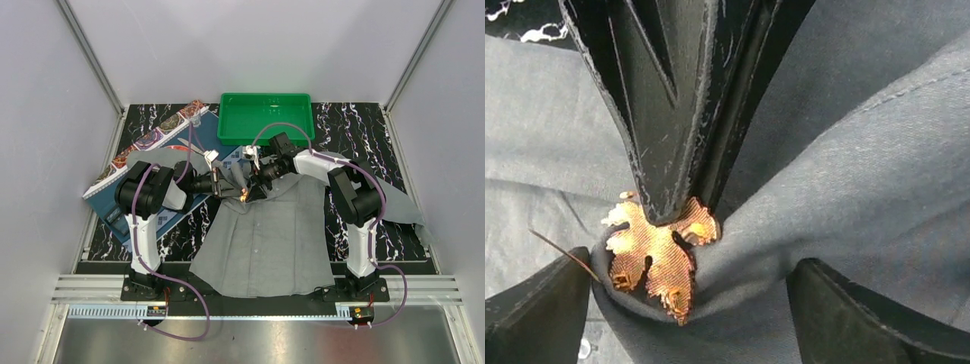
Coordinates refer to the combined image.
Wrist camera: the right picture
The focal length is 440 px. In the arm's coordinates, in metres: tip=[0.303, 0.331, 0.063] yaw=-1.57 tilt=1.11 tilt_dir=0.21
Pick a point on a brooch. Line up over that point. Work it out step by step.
Brooch: pixel (660, 252)
Spot straight below the gripper: (687, 257)
Offset right in the image ≈ -0.001 m
Offset up in the image ≈ 0.001 m
Image right, in the arm's axes = (cos(yaw), sin(yaw)) = (cos(-1.57), sin(-1.57)) = (0.001, -1.000)
Image up, in the arm's axes = (-sin(yaw), cos(yaw)) = (1.000, 0.001)
Move = offset right · image right + offset up · image up = -0.001 · (0.001, -1.000) + 0.001 · (1.000, 0.001) = (0.001, 0.001) m
Target = tip + move = (0.303, 0.331) + (0.001, 0.001) = (0.304, 0.332) m
Length of the move = √(0.001² + 0.001²) = 0.001 m
Lined up already (within 0.02 m)? 0.001 < 0.02, so yes
